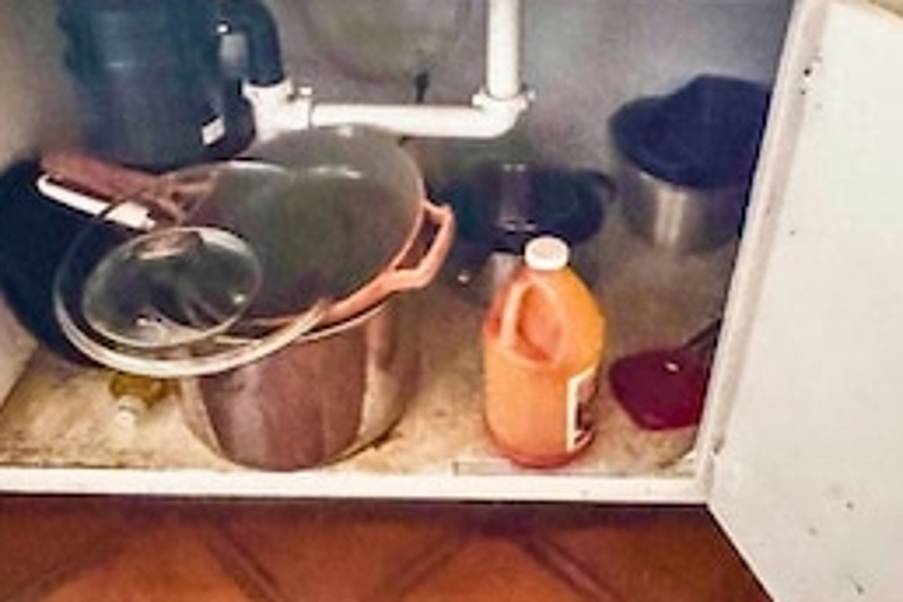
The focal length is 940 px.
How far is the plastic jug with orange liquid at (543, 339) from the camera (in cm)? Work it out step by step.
Edges: (543, 235), (543, 470)
Physical size ≈ 22.3 cm
Apparent size = 470 − 235 = 235 px
Distance = focal length × physical size ÷ apparent size = 940 × 22.3 ÷ 235 = 89.2 cm
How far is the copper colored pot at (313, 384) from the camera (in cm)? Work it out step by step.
Edges: (190, 430), (419, 336)
Physical size ≈ 23.9 cm
Apparent size = √((419 − 190)² + (430 − 336)²) = 248 px
Distance = focal length × physical size ÷ apparent size = 940 × 23.9 ÷ 248 = 90.6 cm
